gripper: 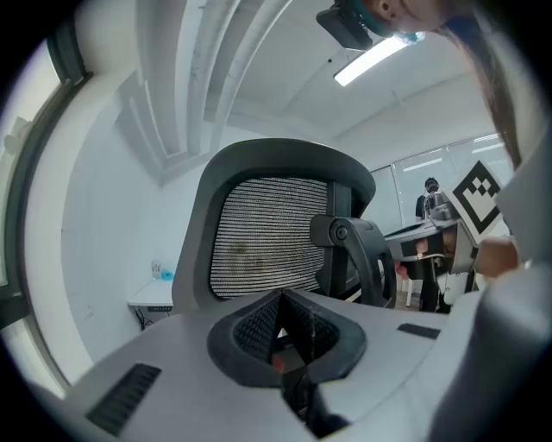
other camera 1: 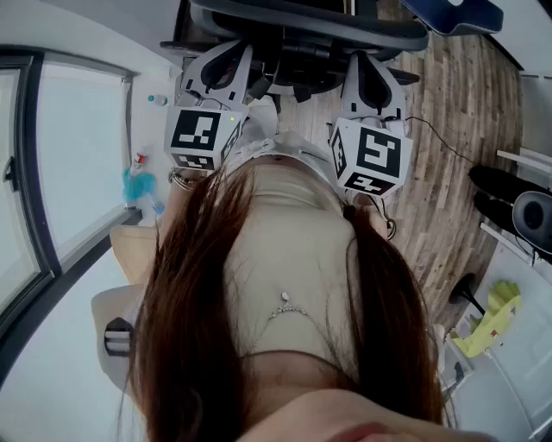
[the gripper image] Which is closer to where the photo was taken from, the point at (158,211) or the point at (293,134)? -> the point at (158,211)
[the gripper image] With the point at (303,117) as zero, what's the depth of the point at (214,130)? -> -118 centimetres
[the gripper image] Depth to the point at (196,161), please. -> 120 centimetres
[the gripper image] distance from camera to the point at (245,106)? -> 166 centimetres
